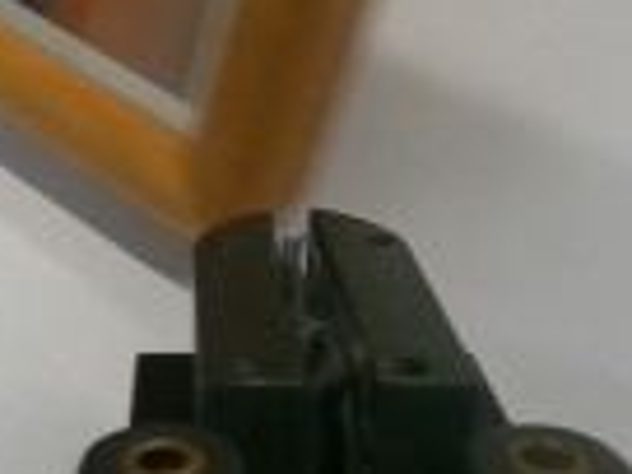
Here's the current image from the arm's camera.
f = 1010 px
The 3D distance between the point at (11, 271) and the point at (532, 183) comes to 8.9 centimeters.
Judging by eye, the point at (178, 85) is 15.2 centimeters from the camera.
The z-distance from the camera to the point at (541, 406) is 15.2 centimeters.
The point at (11, 271) is at a depth of 16.5 centimeters.
